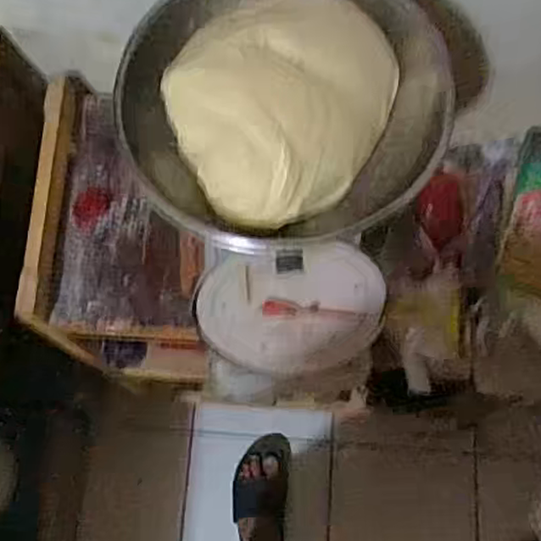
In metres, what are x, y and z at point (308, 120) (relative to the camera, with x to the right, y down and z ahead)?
(0.026, -0.104, 0.456)

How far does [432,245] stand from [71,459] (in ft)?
2.753

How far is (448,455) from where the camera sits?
4.347 ft

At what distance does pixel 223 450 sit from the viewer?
1356 millimetres

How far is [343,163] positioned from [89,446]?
0.999 metres

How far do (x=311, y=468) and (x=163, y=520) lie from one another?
1.069 ft

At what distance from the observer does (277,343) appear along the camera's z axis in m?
0.659

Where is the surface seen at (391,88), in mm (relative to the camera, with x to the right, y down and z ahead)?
(92, -138, 500)

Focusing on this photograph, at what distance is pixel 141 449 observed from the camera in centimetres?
132.5

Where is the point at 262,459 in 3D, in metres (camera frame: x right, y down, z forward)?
(-0.017, 0.386, 1.304)

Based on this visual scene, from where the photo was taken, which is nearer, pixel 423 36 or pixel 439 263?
pixel 423 36

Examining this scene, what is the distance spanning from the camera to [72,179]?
790mm

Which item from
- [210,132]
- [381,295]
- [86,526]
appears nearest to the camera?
[210,132]

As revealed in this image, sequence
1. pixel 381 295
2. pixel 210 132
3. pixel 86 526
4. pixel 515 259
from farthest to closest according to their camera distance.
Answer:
pixel 86 526 > pixel 515 259 > pixel 381 295 > pixel 210 132

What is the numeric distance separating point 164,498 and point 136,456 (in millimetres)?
106

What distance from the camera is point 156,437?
1.340m

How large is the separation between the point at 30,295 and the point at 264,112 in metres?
0.387

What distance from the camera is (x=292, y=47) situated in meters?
0.470

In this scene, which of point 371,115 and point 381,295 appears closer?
point 371,115

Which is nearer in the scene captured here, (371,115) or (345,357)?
(371,115)

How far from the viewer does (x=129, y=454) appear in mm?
1315

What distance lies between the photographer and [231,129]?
0.459 metres

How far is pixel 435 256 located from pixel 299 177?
0.406m
